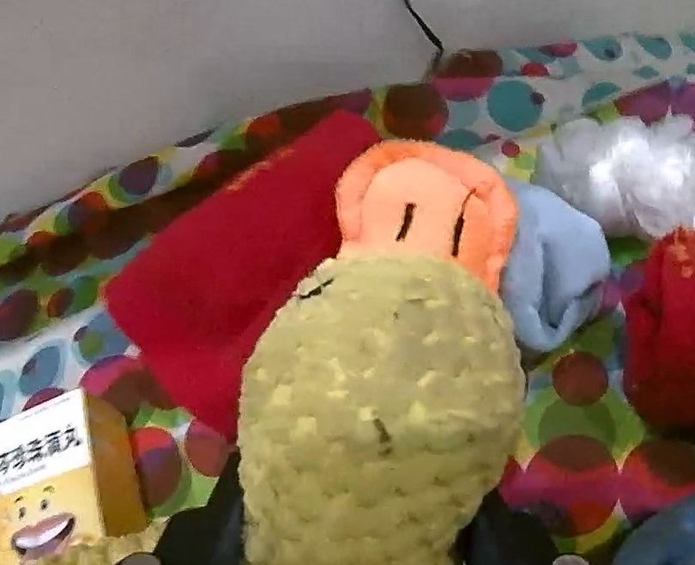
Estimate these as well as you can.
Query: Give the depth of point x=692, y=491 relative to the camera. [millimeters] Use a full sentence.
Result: Point x=692, y=491 is at a depth of 125 millimeters.
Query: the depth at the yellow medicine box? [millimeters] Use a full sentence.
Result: Seen from the camera, the yellow medicine box lies at a depth of 133 millimeters.
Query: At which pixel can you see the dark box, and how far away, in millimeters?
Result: I don't see the dark box anywhere in the frame.
